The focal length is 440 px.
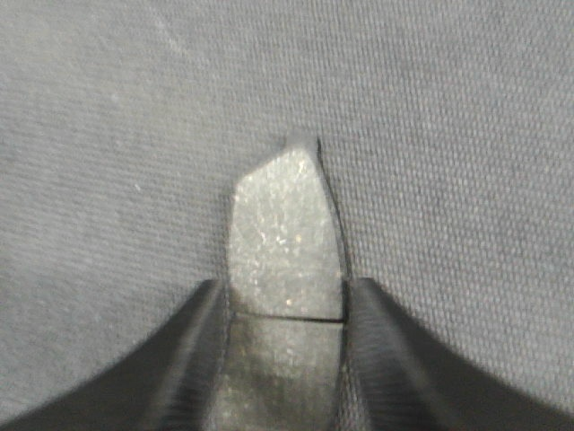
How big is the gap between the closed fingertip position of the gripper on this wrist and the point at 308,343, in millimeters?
10

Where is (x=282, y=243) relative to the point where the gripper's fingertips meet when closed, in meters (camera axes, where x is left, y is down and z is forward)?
(0.002, -0.018, 0.002)

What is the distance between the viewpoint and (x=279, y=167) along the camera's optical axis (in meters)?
0.125

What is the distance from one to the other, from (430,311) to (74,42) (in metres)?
0.157

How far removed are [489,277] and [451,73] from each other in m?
0.064

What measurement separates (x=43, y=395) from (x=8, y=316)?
0.031 meters

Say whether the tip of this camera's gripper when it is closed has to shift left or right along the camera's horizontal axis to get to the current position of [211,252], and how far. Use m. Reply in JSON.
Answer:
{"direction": "left", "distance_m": 0.026}

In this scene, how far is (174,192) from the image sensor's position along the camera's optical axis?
0.154 m

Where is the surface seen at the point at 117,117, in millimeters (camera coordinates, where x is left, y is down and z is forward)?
(62, -30, 161)

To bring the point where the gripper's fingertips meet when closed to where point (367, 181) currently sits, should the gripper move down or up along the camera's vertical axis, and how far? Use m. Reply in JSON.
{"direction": "up", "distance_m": 0.036}

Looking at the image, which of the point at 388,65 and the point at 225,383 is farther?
the point at 388,65

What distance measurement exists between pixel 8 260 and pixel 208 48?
10.5cm

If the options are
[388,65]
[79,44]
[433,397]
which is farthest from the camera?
[79,44]

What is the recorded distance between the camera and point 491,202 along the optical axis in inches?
5.31

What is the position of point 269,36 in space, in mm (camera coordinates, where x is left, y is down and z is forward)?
(7, -57, 154)

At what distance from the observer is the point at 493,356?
0.130m

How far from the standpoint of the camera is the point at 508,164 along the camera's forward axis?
13.5 centimetres

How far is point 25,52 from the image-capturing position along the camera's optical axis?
0.171 meters

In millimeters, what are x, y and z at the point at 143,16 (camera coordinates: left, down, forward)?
(53, -67, 163)

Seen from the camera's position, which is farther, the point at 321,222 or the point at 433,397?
the point at 321,222

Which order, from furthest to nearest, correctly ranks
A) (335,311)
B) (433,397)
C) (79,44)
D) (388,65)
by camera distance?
(79,44)
(388,65)
(335,311)
(433,397)

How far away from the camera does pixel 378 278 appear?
13.8 cm

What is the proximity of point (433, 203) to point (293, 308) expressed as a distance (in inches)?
2.14

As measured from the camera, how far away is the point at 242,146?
0.151m

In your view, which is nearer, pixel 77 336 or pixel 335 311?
pixel 335 311

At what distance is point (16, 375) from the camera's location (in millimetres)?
157
